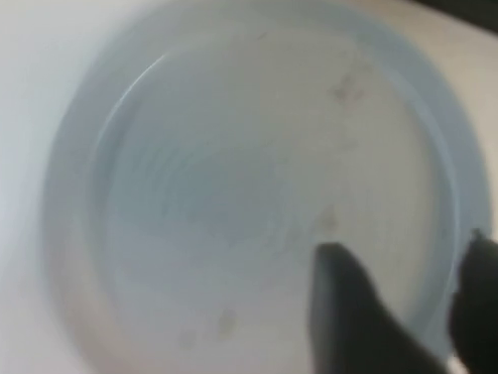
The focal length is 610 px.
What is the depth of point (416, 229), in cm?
22.6
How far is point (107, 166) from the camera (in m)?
0.29
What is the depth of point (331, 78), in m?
0.25
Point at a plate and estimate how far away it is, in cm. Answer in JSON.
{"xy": [260, 195], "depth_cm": 25.1}
